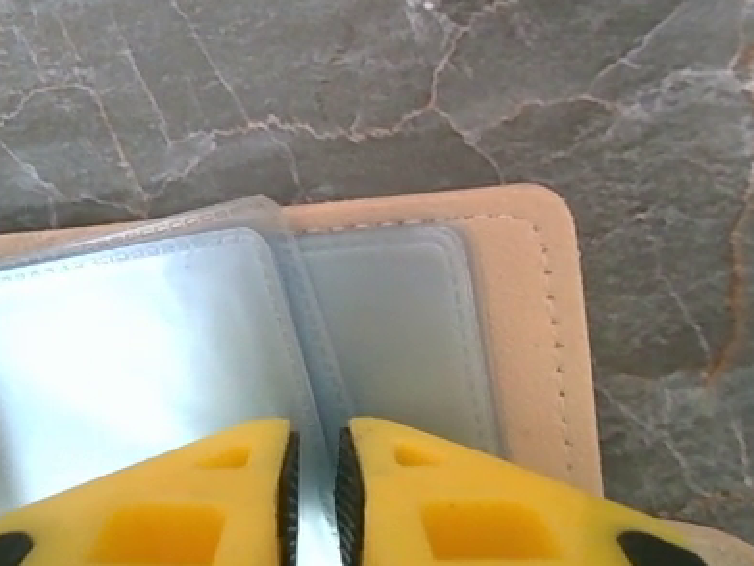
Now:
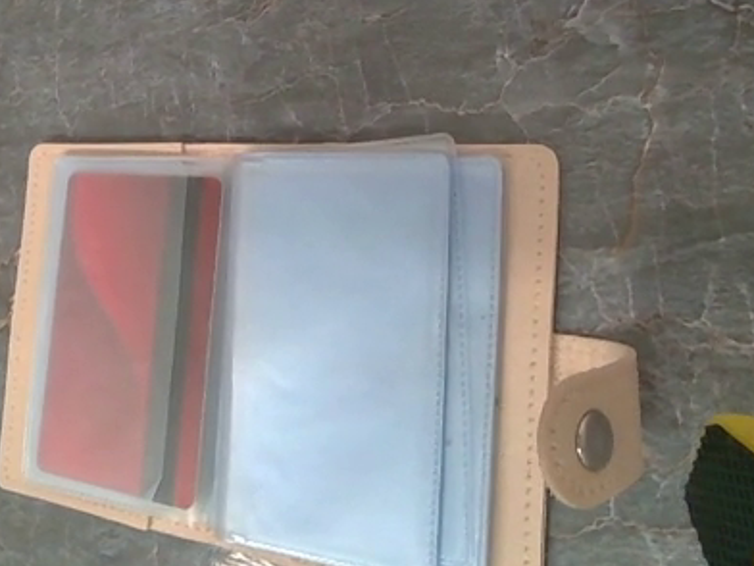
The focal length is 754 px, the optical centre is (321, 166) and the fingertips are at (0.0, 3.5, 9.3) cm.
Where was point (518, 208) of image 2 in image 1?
[507, 313]
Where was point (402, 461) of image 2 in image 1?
out of view
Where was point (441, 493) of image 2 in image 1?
out of view
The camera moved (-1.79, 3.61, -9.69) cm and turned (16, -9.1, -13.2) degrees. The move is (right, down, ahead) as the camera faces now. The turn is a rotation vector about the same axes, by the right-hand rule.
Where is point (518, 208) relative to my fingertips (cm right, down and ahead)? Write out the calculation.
In image 1: (507, 313)
Lens distortion: small
Corrected for the turn = (507, 313) rotated by (-16, 9.1, 13.2) degrees = (597, 627)
Disparity in y = 627 − 208 = 419 px
Pixels from centre = 627 − 166 = 461 px
Depth = (focal length × move down − pixels from centre × move ahead) / disparity = (754 × 3.61 − 461 × (-9.69)) / 419 = (2721.94 − (-4467.09)) / 419 = 7189.03 / 419 = 17.2 cm
Right of the camera = (x − centre x) × depth / focal length = (518 − 321) × 17.2 / 754 = 4.5 cm
Down from the camera = (y − centre y) × depth / focal length = (208 − 166) × 17.2 / 754 = 1.0 cm
Offset = (right, down, depth) − fingertips = (4.5, 1.0, 17.2) − (0.0, 3.5, 9.3) = (4.5, -2.5, 7.9) cm
Is that point where the fingertips would close? no
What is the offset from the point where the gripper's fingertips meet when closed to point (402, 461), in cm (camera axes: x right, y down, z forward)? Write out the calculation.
In image 1: out of view, so can't triangulate
Estimated depth ≈ 16.9 cm
Right of the camera = (x − centre x) × depth / focal length = (402 − 321) × 16.9 / 754 = 1.8 cm
Down from the camera = (y − centre y) × depth / focal length = (461 − 166) × 16.9 / 754 = 6.6 cm
Offset = (right, down, depth) − fingertips = (1.8, 6.6, 16.9) − (0.0, 3.5, 9.3) = (1.8, 3.1, 7.6) cm
Is that point where the fingertips would close? no
